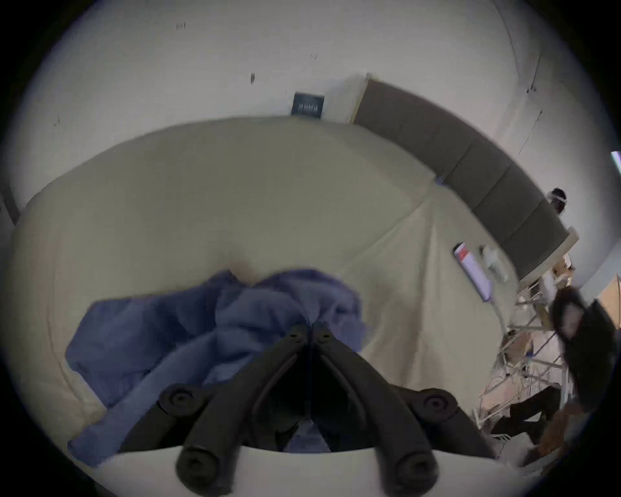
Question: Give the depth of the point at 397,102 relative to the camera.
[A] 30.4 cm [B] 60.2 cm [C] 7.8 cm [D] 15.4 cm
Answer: B

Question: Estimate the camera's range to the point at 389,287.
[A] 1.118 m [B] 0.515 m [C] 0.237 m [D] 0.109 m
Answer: C

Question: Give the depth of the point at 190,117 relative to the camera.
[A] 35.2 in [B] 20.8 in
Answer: B

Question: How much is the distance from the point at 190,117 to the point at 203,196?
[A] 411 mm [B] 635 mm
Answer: B

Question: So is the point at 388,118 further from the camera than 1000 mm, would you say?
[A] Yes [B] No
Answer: B

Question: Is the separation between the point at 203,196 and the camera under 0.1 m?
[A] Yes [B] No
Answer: B

